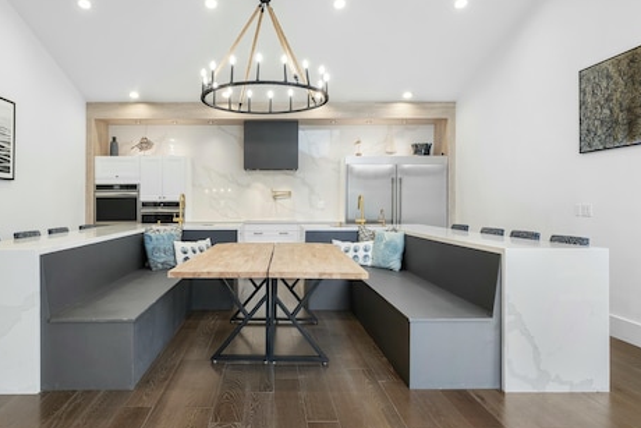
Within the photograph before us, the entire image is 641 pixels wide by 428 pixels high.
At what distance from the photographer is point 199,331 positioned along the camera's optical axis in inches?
137

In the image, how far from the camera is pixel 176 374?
2576 mm

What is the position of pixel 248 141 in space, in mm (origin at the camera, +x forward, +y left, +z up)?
(6227, 1136, 1126)

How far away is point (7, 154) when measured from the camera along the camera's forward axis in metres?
4.01

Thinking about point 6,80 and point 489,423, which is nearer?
point 489,423

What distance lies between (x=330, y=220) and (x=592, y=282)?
443 centimetres

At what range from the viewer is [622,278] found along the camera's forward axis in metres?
3.76

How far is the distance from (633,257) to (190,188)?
5.48 metres

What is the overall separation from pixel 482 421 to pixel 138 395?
1872 mm

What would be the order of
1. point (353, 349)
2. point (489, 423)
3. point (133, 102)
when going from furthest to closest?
point (133, 102)
point (353, 349)
point (489, 423)

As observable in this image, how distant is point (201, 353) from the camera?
2954 mm

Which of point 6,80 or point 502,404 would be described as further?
point 6,80

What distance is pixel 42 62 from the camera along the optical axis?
468 centimetres

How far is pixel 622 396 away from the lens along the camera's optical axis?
2.60 m

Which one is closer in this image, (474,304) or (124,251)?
(474,304)

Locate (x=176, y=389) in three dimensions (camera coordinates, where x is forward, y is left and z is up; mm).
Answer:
(2359, 867, -1048)

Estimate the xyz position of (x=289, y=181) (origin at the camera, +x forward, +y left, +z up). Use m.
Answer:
(6.74, 0.55, 0.53)

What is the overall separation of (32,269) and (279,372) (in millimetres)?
1648

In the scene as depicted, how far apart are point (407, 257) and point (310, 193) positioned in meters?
2.94

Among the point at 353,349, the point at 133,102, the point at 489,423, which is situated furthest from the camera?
the point at 133,102

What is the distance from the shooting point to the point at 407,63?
561 centimetres

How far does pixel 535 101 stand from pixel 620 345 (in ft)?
8.46

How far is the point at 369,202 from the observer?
20.6ft
